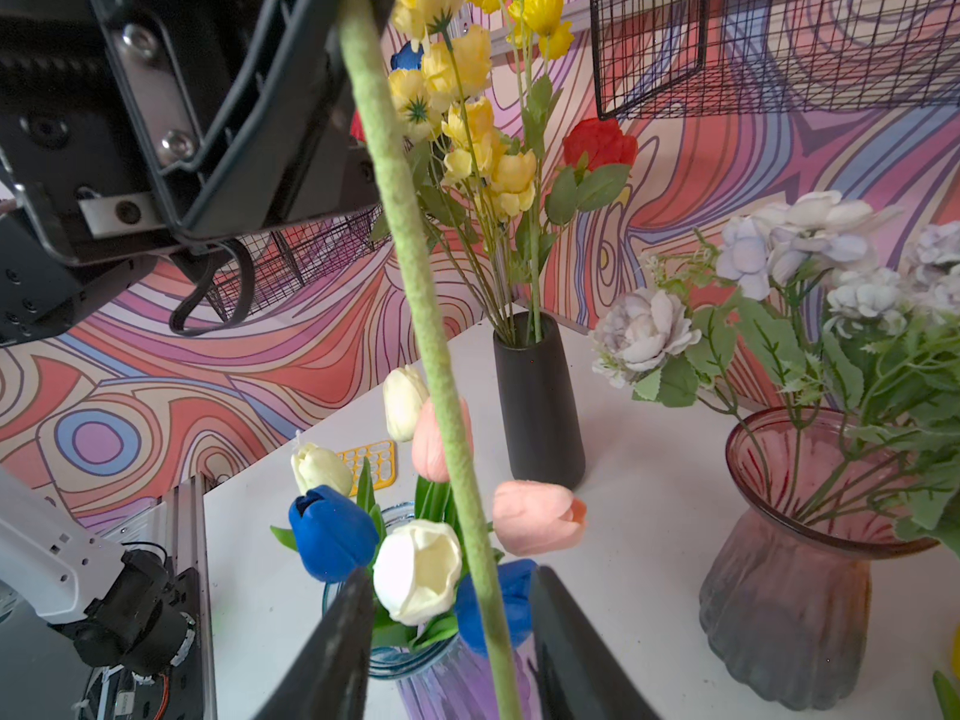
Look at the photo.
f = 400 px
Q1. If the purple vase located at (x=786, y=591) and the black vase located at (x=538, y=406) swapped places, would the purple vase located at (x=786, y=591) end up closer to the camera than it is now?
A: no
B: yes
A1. A: no

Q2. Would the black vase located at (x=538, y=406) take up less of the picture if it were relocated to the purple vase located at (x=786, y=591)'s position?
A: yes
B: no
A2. B: no

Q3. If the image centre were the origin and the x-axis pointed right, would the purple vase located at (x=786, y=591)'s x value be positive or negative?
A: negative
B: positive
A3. B: positive

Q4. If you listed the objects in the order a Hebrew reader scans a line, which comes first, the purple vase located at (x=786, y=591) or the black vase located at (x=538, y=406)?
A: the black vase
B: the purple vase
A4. B: the purple vase

